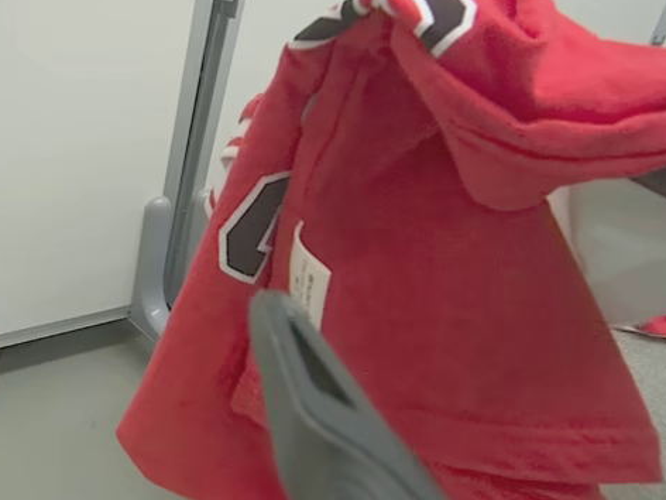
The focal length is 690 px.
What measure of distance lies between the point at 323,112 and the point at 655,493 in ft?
1.169

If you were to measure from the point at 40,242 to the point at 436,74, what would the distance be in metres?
0.714

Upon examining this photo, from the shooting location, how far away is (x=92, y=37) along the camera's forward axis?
2.319 feet

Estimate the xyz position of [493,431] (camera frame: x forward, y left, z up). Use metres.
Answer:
(0.224, -0.046, -0.055)

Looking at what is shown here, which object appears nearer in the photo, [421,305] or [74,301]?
[421,305]

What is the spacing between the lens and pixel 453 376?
0.730 feet

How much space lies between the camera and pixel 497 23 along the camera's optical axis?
0.157 metres

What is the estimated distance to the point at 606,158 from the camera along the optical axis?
16.2cm

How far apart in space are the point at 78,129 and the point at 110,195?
0.350 ft

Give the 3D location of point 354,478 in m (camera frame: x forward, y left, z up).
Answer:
(0.074, -0.002, -0.024)

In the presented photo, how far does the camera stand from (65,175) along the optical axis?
2.484 ft

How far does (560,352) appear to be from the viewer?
0.217 m

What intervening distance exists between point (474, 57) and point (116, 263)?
783mm

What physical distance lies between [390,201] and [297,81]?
0.045 metres

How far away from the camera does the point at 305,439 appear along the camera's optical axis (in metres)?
0.080

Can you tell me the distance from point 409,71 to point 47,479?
70.6 centimetres

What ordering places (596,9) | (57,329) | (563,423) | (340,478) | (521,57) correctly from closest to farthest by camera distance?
(340,478), (521,57), (563,423), (57,329), (596,9)

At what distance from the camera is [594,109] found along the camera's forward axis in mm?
160

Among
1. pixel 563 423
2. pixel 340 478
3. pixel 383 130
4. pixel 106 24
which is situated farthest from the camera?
pixel 106 24

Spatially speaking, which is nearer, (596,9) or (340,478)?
(340,478)

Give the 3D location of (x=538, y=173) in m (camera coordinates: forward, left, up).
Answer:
(0.164, -0.043, 0.016)

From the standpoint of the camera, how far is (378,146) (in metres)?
0.202

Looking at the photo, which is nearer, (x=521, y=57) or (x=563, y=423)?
(x=521, y=57)
